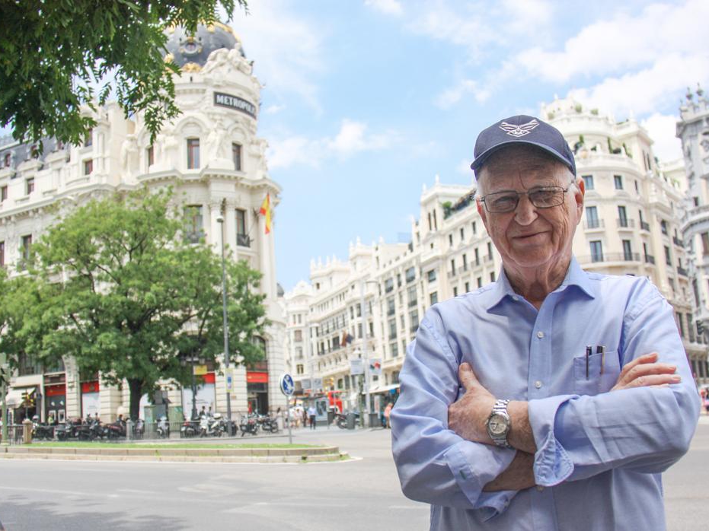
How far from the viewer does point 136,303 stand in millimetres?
30728

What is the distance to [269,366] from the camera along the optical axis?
44967 mm

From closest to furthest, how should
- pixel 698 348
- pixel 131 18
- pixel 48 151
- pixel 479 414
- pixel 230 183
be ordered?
pixel 479 414 → pixel 131 18 → pixel 230 183 → pixel 48 151 → pixel 698 348

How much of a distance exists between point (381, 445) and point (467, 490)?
2021 cm

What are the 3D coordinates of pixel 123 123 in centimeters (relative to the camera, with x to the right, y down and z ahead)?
(-1531, -942, 4868)

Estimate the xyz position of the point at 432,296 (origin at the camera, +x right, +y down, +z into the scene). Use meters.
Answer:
(7.35, 2.92, 69.79)

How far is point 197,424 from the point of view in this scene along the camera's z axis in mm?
32070

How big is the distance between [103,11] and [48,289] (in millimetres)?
29099

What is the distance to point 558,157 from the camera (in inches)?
78.1

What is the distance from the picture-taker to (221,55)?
45.6 m

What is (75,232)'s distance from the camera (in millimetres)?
30524

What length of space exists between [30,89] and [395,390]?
44.3 m

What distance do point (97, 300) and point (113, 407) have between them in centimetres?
1532

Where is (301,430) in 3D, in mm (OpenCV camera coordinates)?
(-2845, 8836, 39247)

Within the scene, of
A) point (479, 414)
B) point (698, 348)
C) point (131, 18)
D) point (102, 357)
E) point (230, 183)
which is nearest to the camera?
point (479, 414)

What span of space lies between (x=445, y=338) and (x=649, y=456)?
593 millimetres

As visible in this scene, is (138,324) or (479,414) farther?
(138,324)

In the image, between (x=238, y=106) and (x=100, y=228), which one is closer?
(x=100, y=228)

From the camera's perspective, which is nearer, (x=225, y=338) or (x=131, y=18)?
(x=131, y=18)

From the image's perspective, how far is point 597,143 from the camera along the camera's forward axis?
60.9 meters

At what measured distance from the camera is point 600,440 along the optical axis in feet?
5.65

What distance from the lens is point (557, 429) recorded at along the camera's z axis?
1.76 meters

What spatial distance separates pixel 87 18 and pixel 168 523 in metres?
5.22
